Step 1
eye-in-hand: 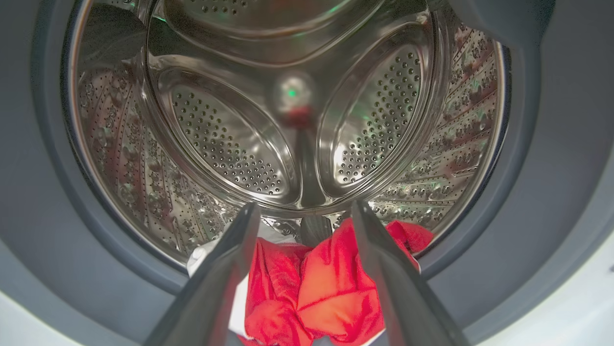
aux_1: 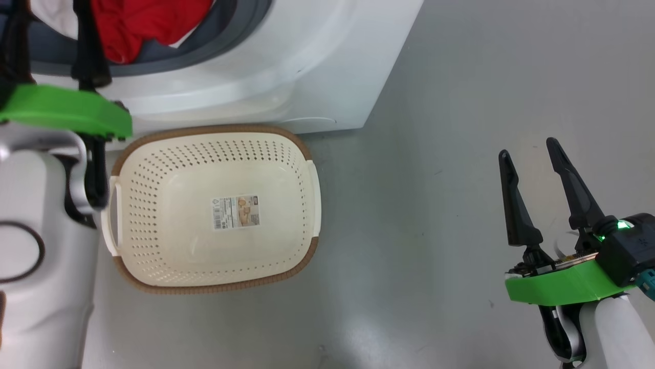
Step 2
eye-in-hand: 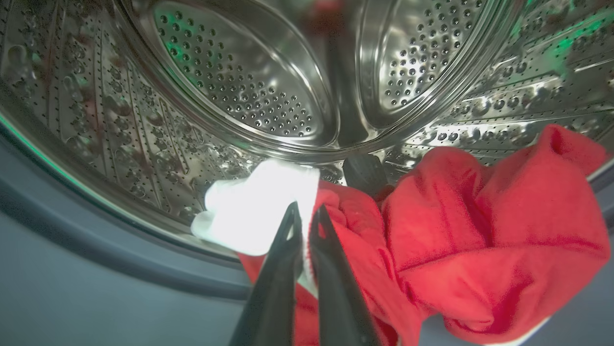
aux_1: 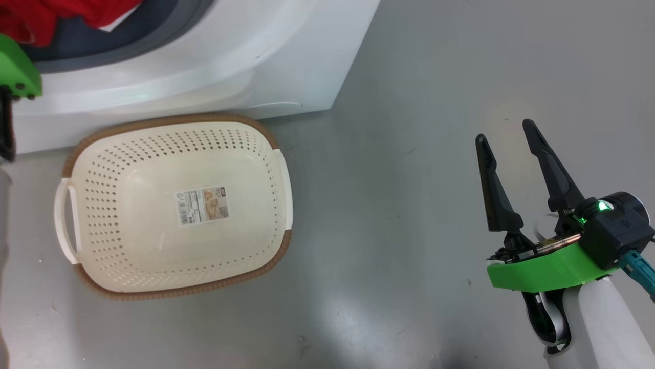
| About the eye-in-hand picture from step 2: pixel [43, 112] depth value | 227 millimetres |
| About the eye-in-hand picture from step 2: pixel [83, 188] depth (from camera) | 148 millimetres |
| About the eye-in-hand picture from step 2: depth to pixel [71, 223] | 130 millimetres |
